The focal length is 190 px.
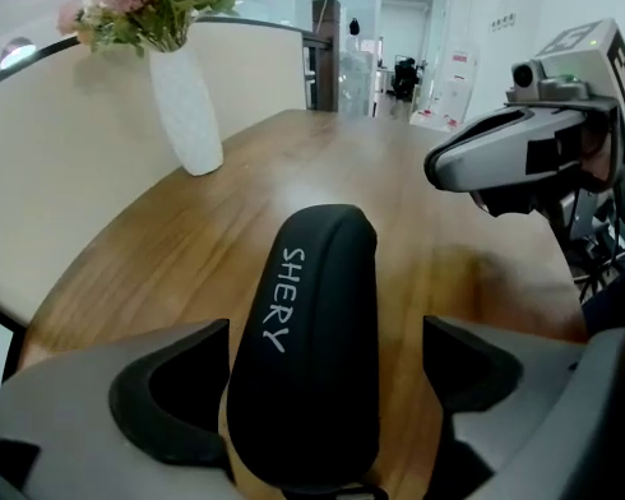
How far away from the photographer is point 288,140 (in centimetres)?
32.3

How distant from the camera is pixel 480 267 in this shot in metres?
0.144

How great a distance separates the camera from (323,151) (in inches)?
11.42

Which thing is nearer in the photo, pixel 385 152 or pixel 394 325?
pixel 394 325

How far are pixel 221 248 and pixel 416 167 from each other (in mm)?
283

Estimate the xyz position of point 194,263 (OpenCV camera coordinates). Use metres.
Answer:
(-0.110, 0.014, 0.168)

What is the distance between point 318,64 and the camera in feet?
2.679

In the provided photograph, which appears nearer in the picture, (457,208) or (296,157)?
(457,208)

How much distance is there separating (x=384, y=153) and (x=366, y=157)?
0.124 ft

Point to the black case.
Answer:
[305,360]

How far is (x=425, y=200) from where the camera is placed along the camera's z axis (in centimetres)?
20.3

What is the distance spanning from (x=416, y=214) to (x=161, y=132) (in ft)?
1.341

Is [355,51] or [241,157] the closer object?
[241,157]

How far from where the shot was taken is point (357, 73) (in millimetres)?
2142

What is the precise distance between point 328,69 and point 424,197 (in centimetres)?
130.2

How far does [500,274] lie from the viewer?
0.135 metres

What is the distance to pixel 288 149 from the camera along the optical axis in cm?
29.9

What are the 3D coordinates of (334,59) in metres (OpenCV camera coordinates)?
(0.117, -1.223, 0.885)
